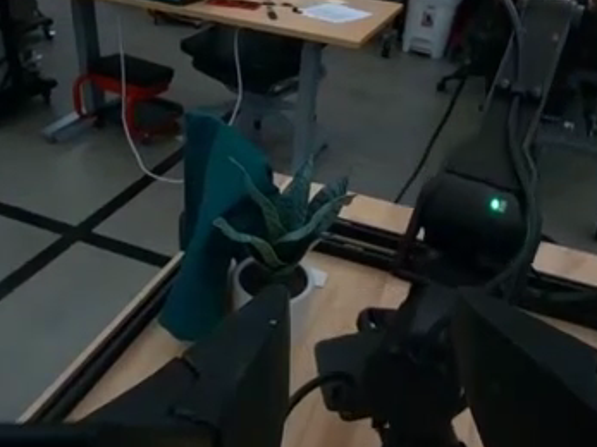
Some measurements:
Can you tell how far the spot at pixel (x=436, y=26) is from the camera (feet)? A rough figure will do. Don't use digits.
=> Sixteen feet
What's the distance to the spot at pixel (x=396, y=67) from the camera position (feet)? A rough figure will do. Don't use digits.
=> Fifteen feet
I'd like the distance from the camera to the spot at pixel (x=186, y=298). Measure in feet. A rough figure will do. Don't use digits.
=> Two feet
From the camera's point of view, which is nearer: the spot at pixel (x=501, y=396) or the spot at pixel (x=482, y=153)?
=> The spot at pixel (x=501, y=396)
